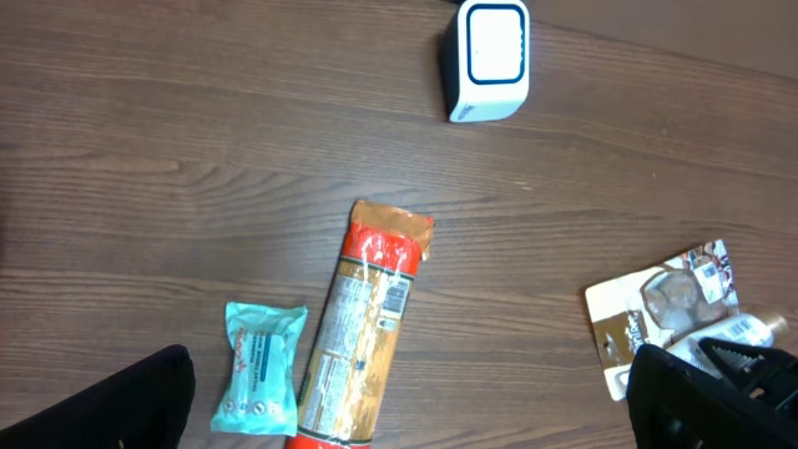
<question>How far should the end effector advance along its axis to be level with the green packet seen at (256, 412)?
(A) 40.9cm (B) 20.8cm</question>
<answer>(B)</answer>
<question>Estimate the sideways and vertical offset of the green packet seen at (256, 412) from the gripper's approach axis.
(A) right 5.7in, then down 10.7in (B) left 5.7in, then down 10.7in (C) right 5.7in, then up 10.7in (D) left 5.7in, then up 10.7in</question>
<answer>(B)</answer>
